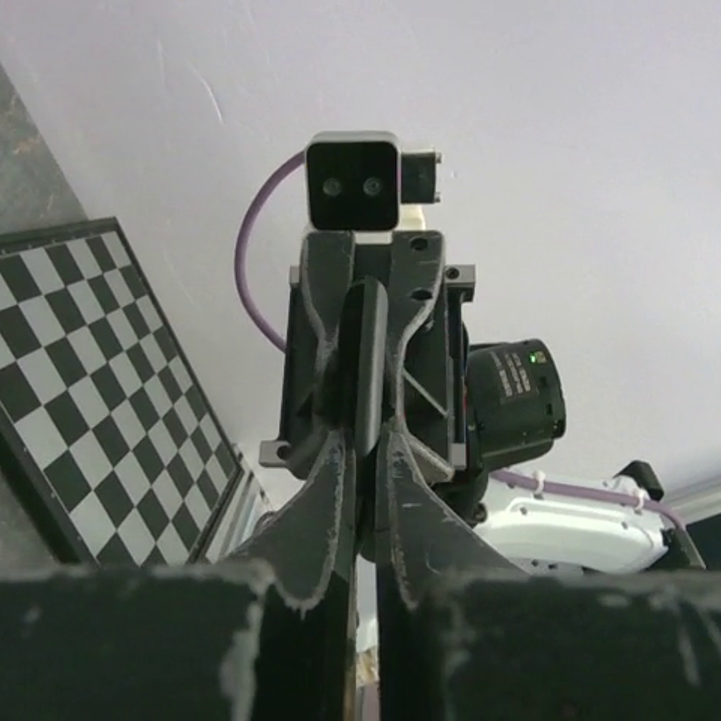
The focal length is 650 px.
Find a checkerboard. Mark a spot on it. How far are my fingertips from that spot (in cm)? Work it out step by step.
Where the fingertips would meet: pixel (367, 443), depth ≈ 14.9 cm
Checkerboard: pixel (39, 304), depth ≈ 49.8 cm
Forward = object depth − fingertip depth = 49.8 − 14.9 = 34.9 cm
Right of the fingertips ≈ -25.7 cm
Down from the fingertips ≈ -6.4 cm
Total distance = √(forward² + right² + down²) = √(34.9² + (-25.7)² + (-6.4)²) = 43.8 cm
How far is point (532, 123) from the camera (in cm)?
66.9
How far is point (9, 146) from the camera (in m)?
0.577
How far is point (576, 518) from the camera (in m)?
0.439
